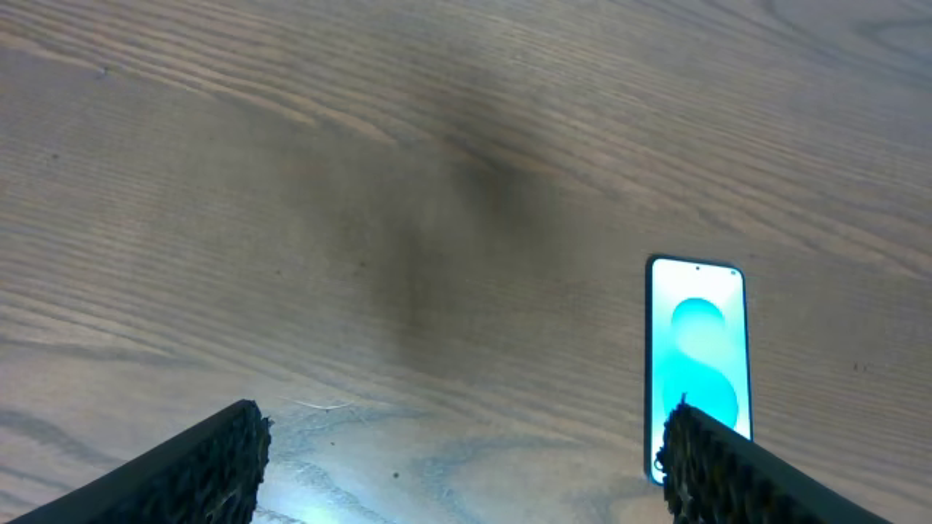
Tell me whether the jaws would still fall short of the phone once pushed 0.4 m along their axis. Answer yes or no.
no
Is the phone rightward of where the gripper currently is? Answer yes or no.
yes
